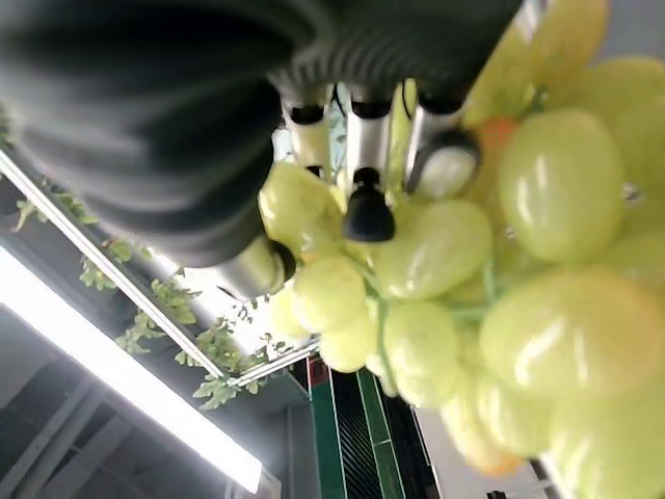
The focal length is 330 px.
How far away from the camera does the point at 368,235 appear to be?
0.097m

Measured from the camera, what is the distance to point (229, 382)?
111.5 cm

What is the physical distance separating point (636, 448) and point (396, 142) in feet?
0.389

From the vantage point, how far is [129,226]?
0.066 metres

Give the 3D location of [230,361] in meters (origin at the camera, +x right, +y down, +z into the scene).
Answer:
(-0.306, 0.333, 1.124)

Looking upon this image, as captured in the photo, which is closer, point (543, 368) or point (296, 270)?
point (543, 368)

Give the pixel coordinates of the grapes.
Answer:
(519, 312)

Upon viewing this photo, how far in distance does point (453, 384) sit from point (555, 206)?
0.059 m

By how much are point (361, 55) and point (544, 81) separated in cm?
9.7

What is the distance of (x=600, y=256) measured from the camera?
84mm

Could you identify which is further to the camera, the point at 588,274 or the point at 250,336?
the point at 250,336

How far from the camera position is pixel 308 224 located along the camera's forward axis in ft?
0.378

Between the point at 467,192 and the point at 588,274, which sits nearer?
the point at 588,274

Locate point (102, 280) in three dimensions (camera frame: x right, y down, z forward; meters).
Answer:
(-0.634, 0.045, 0.952)

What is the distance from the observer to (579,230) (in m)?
0.080

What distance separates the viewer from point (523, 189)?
8.4 cm

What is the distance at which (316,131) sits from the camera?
4.89 inches

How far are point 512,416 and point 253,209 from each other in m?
0.088
